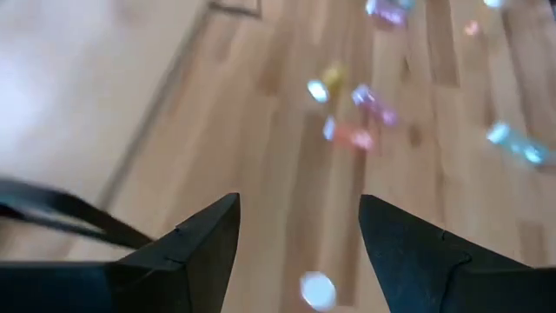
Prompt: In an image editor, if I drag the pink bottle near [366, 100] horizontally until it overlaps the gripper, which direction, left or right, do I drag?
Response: Left

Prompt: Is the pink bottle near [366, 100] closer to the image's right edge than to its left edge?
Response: Yes

